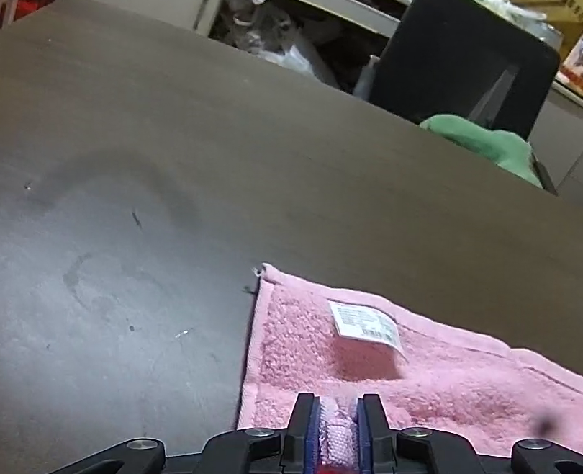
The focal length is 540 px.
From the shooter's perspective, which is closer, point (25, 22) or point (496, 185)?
point (25, 22)

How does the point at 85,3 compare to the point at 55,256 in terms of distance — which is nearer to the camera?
the point at 55,256

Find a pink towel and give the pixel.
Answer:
(438, 369)

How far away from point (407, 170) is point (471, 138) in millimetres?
829

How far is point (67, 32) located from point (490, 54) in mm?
1117

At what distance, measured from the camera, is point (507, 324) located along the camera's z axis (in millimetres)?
332

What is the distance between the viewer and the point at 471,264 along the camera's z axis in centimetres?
37.6

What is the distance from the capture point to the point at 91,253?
0.23m

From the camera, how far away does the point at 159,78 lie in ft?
1.35

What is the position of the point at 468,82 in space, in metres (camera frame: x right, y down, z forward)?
(0.443, -0.400, 1.280)

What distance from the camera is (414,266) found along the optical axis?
0.34m

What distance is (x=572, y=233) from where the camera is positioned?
0.55 meters

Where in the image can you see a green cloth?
(474,139)

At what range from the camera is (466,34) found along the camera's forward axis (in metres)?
1.23

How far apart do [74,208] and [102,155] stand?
0.06 meters

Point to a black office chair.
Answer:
(467, 60)

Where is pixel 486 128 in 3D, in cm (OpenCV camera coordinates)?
(46.8, -27.1, 123.3)

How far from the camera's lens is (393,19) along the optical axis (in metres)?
1.41

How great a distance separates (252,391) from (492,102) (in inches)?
50.41

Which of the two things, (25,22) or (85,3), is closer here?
(25,22)

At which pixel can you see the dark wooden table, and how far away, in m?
[42,153], 0.278 m
